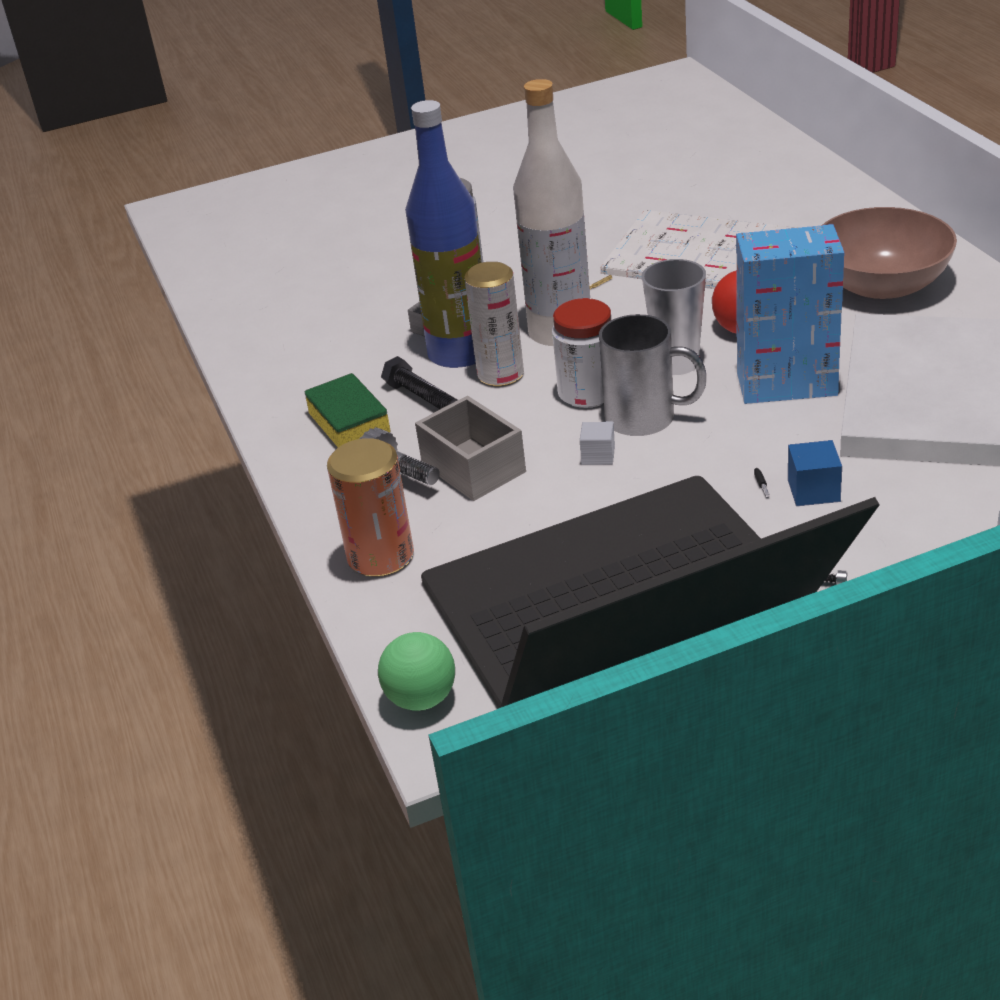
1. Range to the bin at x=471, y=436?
Approximately 159 cm.
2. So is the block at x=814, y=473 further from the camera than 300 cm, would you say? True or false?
False.
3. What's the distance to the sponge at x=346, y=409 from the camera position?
I'd say 161 cm.
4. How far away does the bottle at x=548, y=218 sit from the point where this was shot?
Roughly 162 cm.
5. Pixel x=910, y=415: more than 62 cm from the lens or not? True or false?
True.
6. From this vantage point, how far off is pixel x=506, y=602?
Its depth is about 136 cm.
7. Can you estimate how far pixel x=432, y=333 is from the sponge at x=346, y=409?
15 cm
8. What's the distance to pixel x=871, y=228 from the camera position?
Roughly 179 cm.
